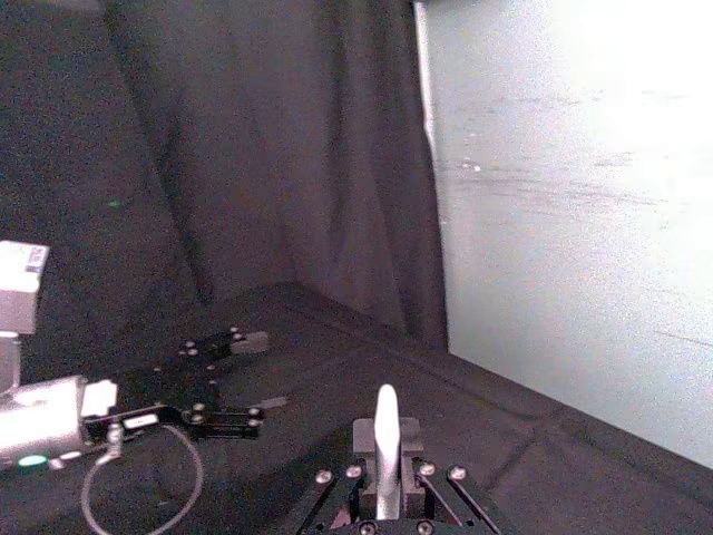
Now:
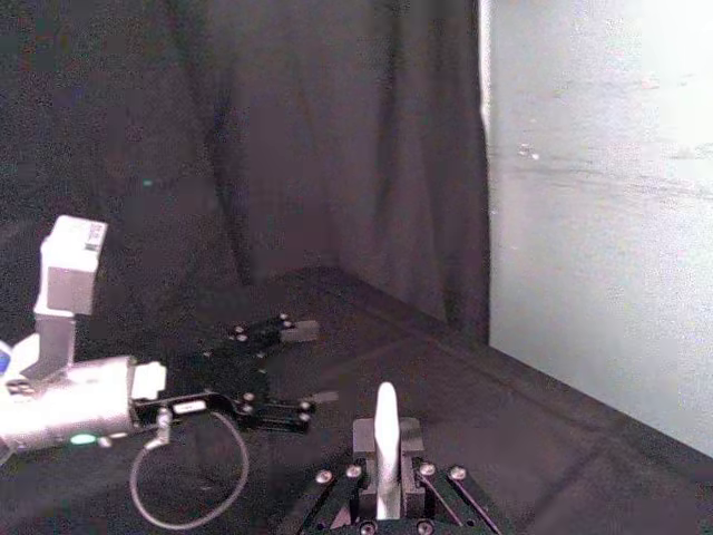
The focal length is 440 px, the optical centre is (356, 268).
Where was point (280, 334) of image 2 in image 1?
[230, 347]
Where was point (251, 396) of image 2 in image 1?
[201, 406]
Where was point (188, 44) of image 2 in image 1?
[136, 70]
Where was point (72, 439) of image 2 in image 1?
[21, 461]
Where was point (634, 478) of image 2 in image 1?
[564, 459]
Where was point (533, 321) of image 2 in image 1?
[487, 325]
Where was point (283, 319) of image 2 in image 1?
[233, 332]
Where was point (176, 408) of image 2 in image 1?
[127, 423]
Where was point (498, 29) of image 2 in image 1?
[436, 51]
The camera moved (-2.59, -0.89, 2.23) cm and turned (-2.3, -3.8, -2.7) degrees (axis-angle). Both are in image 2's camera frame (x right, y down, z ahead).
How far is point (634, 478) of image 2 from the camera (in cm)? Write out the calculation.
Same point in image 1: (564, 459)
Lens distortion: small
Corrected for the turn = (564, 459) rotated by (2.3, 3.8, 2.7) degrees = (588, 455)
Shift in x = 588 − 634 = -46 px
Pixels from centre = 588 − 356 = 232 px
Depth = (focal length × move right − pixels from centre × move ahead) ÷ shift = (440 × (-2.59) − 232 × 2.23) ÷ (-46) = (-1139.6 − 517.36) ÷ (-46) = -1656.96 ÷ (-46) = 36.0 cm
